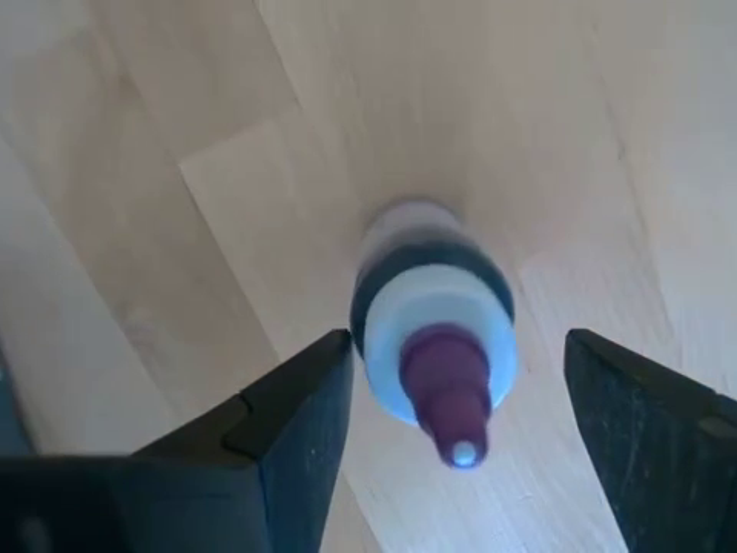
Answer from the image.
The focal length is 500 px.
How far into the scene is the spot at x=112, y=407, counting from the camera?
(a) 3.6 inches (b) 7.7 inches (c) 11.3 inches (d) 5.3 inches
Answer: (b) 7.7 inches
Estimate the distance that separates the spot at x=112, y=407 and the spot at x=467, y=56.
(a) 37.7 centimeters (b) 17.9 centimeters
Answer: (b) 17.9 centimeters
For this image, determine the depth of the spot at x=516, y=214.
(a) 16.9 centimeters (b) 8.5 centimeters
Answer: (a) 16.9 centimeters
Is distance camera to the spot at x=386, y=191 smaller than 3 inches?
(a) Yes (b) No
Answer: (b) No
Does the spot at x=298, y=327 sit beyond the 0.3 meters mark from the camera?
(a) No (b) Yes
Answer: (a) No
